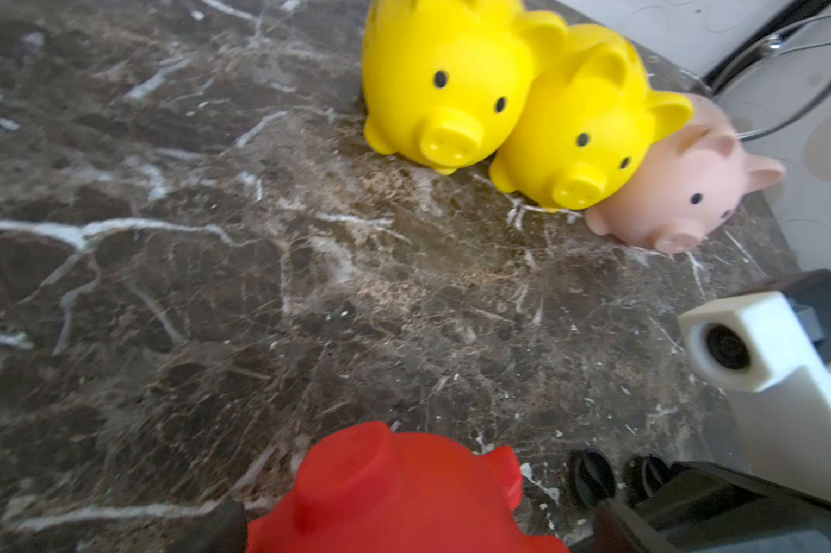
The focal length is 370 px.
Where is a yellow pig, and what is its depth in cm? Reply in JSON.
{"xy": [456, 47], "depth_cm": 18.0}
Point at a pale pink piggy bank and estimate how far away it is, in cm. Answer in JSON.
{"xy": [692, 181], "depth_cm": 25.6}
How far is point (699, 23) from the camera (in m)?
0.578
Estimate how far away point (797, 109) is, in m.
0.579
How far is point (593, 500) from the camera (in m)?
0.230
